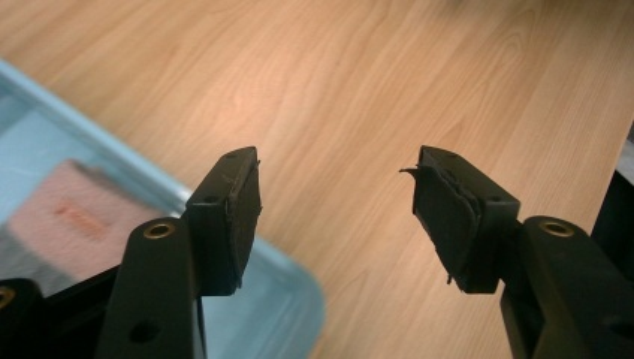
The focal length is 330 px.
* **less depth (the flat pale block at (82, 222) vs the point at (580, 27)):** The flat pale block at (82, 222)
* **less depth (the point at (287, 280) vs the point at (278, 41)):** The point at (287, 280)
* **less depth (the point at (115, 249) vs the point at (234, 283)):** The point at (234, 283)
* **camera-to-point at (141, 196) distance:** 0.226 meters
